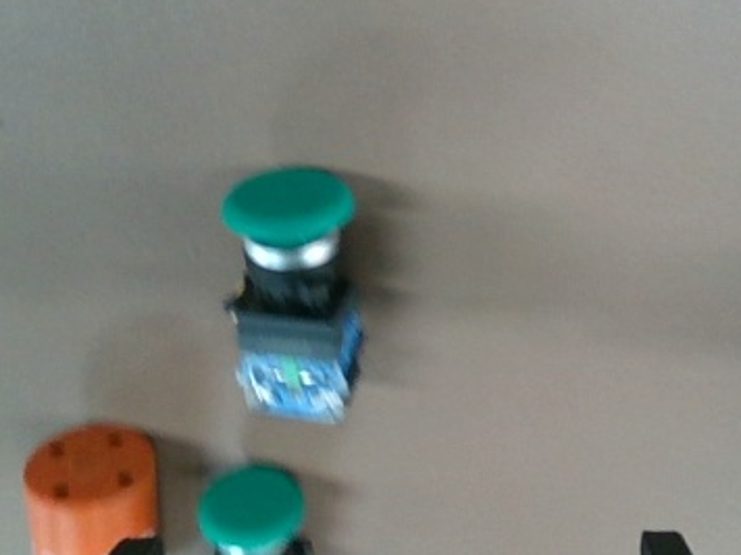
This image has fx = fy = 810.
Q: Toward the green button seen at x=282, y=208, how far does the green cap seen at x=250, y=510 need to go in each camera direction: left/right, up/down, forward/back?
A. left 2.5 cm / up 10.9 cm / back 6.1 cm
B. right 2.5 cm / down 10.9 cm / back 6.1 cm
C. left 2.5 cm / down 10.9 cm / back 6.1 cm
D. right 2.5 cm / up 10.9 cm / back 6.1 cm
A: D
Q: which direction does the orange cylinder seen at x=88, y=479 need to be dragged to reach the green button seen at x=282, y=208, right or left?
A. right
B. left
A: A
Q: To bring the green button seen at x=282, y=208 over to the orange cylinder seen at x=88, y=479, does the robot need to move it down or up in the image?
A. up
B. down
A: B
